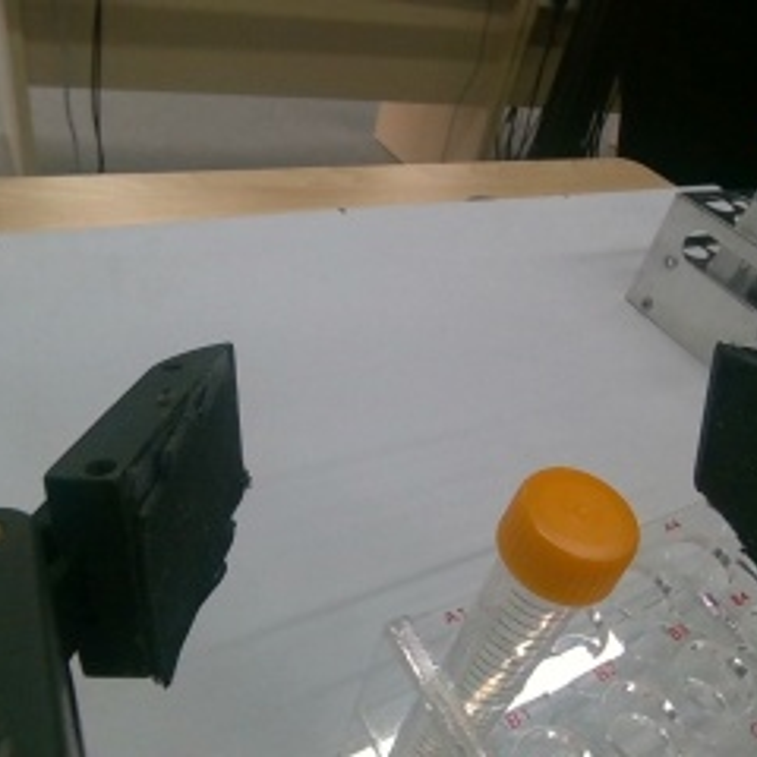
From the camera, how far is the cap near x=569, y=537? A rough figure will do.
about 11 cm
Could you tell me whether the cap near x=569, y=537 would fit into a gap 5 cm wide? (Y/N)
Y
